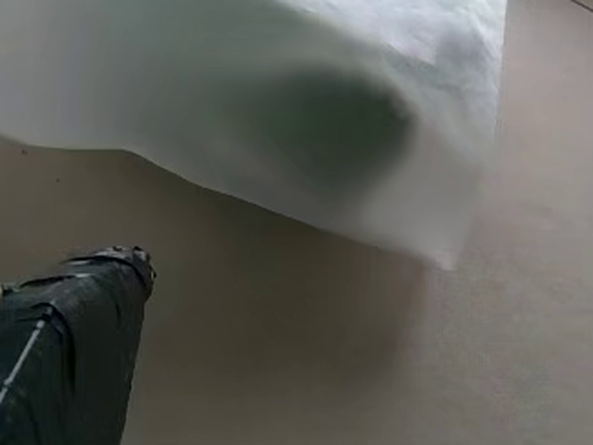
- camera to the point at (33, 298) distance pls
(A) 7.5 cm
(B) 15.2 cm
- A
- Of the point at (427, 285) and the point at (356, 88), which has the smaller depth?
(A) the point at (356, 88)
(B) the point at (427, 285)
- A
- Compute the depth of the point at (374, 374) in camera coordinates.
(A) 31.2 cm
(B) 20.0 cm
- B
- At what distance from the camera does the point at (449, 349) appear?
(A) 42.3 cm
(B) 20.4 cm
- B
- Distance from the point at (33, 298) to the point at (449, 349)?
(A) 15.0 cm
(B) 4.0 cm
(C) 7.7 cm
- A
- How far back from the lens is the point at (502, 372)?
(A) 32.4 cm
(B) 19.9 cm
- B
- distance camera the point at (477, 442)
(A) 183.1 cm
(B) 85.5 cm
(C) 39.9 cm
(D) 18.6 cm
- D
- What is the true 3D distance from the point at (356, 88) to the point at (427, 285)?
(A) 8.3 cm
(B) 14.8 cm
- A
